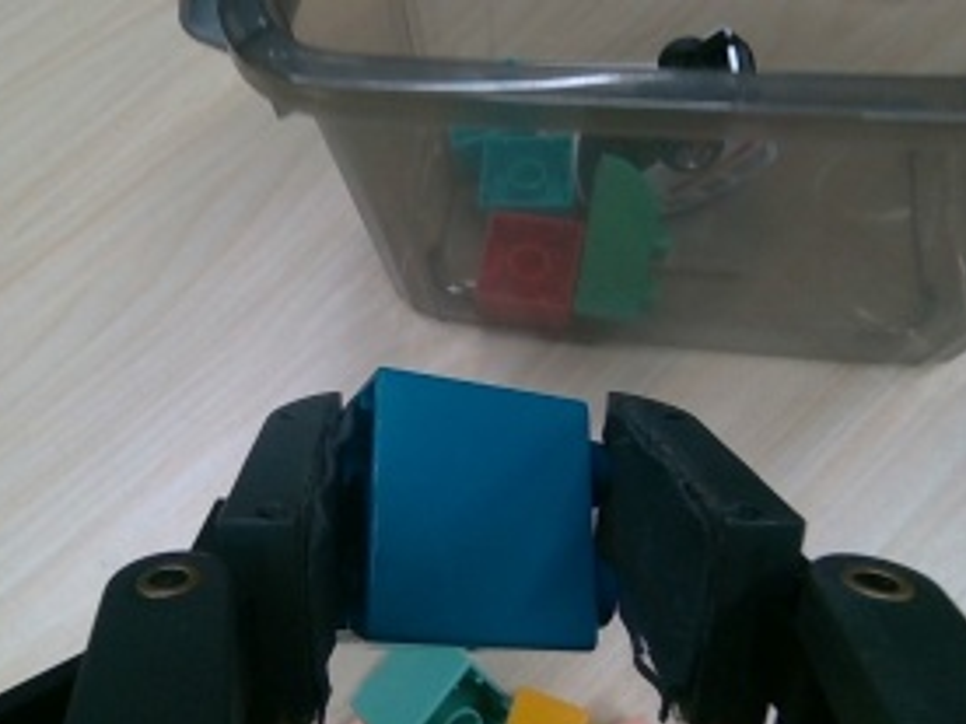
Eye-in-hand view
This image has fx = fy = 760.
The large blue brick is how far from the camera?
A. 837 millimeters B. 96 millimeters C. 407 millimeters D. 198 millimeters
B
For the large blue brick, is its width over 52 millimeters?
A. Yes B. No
B
